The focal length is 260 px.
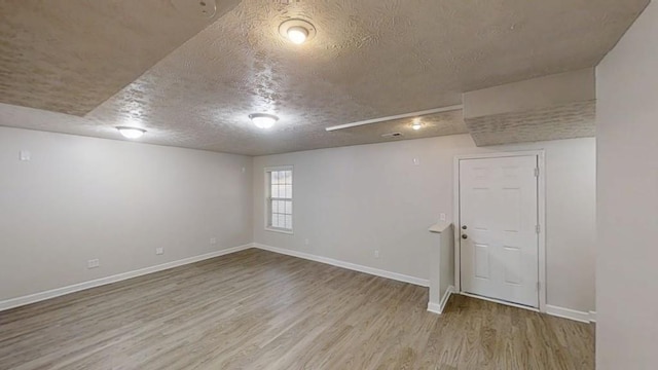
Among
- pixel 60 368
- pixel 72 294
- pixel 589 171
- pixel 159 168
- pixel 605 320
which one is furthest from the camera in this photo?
pixel 159 168

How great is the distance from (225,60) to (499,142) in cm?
341

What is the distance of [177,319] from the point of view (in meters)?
3.07

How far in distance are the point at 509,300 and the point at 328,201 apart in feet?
10.8

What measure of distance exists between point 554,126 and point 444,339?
246cm

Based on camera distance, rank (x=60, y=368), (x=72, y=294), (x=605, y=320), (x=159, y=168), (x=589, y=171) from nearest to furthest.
(x=605, y=320) < (x=60, y=368) < (x=589, y=171) < (x=72, y=294) < (x=159, y=168)

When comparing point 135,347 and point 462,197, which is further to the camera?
point 462,197

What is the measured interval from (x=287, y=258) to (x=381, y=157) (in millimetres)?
2977

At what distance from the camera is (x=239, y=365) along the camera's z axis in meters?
2.30

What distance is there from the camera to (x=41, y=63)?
145 cm

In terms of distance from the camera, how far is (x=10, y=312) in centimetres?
324

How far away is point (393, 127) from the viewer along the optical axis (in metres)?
3.51

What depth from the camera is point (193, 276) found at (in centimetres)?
449

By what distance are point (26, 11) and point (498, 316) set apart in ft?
14.9

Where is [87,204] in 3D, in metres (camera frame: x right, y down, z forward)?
(-3.76, 0.30, 4.04)

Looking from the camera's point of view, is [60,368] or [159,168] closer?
[60,368]

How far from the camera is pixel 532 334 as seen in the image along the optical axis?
9.16 feet

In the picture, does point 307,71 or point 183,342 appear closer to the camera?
point 307,71

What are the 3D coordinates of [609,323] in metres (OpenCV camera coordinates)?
(1.72, 0.85, 1.59)

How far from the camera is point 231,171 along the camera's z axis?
613cm

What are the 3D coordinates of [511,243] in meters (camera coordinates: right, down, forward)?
(2.48, 0.79, 3.52)

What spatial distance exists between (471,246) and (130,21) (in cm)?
431

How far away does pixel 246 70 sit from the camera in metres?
1.80
